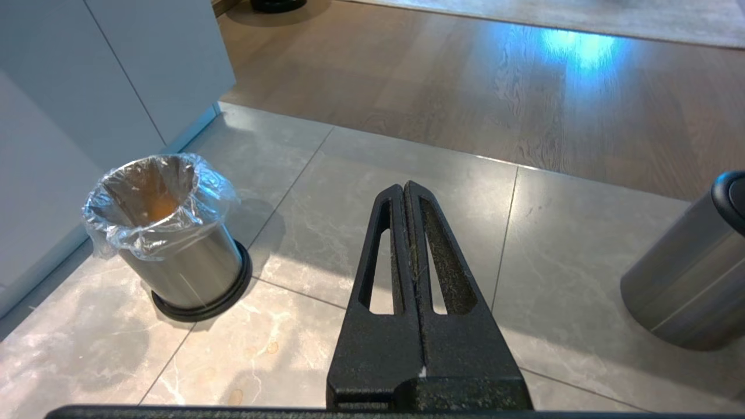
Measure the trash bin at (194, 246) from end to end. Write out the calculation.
True size ≈ 35.3 cm
Edge pixels: (111, 171), (244, 290)
Size in the image = √((244 - 111)² + (290 - 171)²) = 178 px
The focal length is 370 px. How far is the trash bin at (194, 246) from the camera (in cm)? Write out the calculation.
Depth = focal length × true size / size in the image = 370 × 35.3 / 178 = 73.4 cm
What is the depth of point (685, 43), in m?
1.47
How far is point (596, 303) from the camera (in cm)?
79.3
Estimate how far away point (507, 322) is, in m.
0.77
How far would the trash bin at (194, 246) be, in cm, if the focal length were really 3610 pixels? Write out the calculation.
Depth = focal length × true size / size in the image = 3610 × 35.3 / 178 = 715.9 cm
